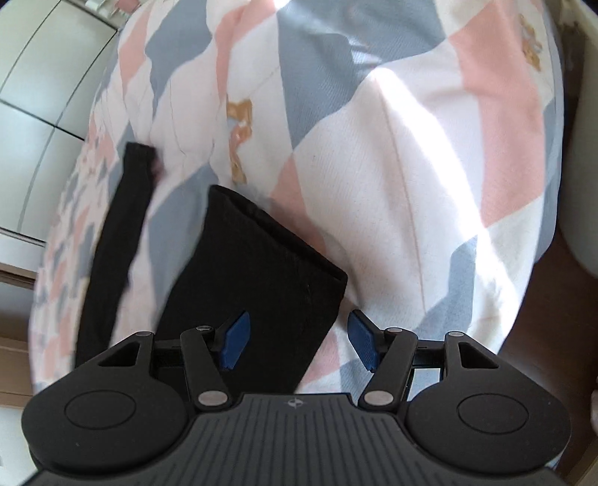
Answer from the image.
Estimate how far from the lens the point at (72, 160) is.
55.3 inches.
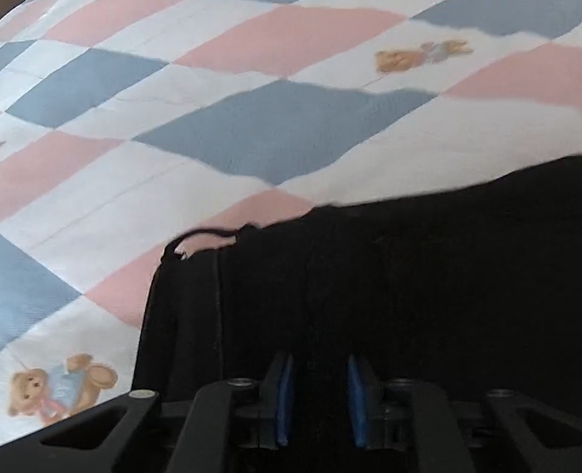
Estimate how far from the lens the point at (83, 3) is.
21.1 inches.
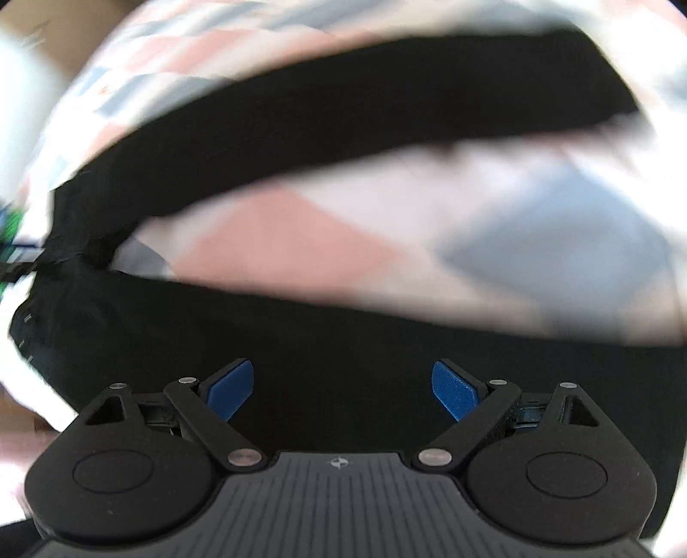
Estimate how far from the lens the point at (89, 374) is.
10.1 inches.
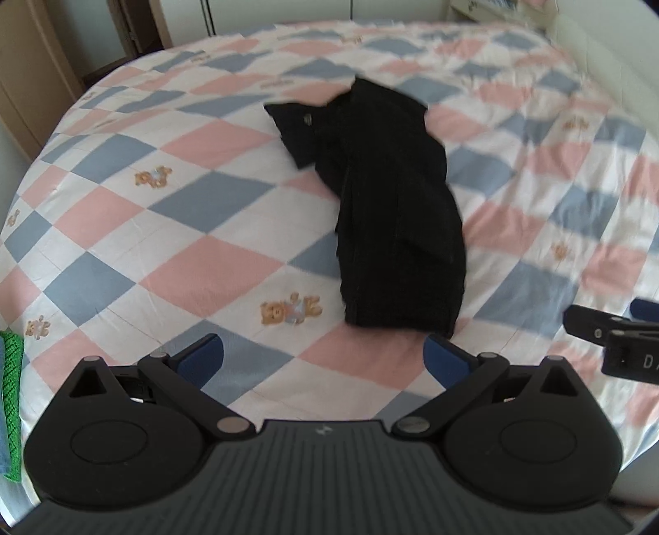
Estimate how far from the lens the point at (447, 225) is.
15.0 inches.
